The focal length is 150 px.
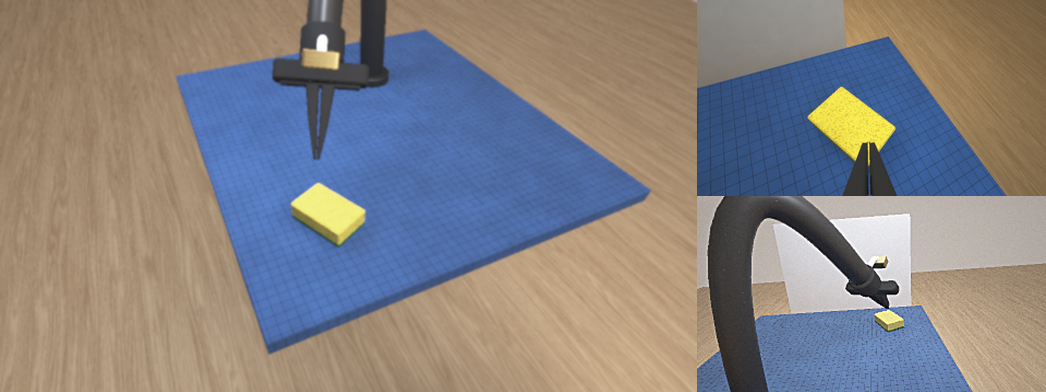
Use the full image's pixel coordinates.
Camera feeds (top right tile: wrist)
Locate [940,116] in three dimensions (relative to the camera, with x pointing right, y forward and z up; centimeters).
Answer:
(11.9, 26.0, -3.2)

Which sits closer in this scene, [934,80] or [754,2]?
[754,2]

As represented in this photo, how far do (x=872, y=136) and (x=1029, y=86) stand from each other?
1.991 metres

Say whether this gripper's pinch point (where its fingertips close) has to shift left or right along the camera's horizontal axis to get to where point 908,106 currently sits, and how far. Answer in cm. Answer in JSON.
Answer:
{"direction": "right", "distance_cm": 6.6}

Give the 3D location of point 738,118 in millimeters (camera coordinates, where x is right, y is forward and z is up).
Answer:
(-201, 231, -31)

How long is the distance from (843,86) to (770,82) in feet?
0.409

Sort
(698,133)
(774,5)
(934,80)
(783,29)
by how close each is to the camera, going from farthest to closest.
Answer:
(934,80) > (783,29) > (774,5) > (698,133)

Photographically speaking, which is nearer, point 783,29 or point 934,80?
point 783,29

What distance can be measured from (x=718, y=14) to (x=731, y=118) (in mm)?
433

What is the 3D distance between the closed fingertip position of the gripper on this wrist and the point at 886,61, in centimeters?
21.6

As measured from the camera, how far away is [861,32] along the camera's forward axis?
1.646 m

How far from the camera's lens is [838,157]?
0.710 feet

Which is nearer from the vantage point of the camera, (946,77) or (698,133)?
(698,133)

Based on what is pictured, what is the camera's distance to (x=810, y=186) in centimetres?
19.7

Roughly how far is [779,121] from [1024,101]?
6.246 ft

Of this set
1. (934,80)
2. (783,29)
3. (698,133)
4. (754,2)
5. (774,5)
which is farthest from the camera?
(934,80)

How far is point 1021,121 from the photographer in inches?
50.45

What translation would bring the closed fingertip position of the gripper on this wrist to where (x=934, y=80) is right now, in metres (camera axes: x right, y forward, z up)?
(0.579, 1.275, 0.205)

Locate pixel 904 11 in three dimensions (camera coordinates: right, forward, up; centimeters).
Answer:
(40.2, 189.1, 107.1)

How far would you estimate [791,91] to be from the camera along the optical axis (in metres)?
0.260

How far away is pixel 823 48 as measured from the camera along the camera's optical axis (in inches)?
28.52

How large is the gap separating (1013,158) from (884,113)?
4.617ft

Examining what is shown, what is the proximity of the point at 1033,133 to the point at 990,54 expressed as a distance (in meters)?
0.856

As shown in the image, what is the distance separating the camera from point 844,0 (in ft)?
6.245

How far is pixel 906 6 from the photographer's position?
1953mm

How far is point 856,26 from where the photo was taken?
168.7cm
